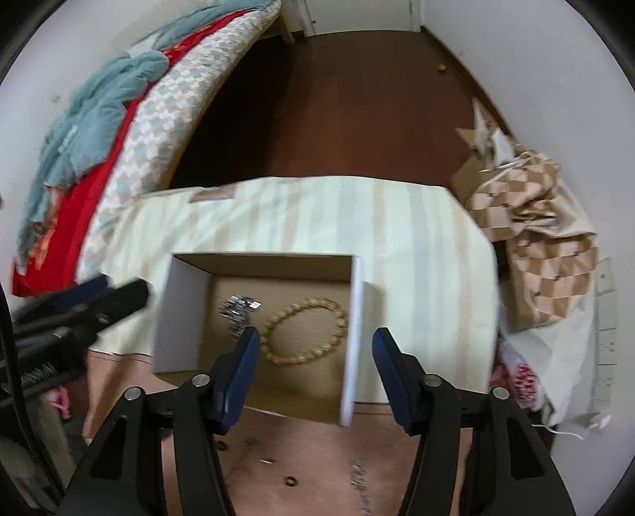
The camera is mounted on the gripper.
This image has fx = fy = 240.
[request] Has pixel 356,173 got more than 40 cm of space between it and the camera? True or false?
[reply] true
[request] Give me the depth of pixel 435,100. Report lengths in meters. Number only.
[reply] 0.836
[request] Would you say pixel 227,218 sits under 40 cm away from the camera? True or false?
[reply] true
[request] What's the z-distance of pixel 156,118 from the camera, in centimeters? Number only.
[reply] 42.1
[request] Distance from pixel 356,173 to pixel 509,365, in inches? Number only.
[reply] 29.8
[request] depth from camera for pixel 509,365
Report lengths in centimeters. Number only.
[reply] 43.0
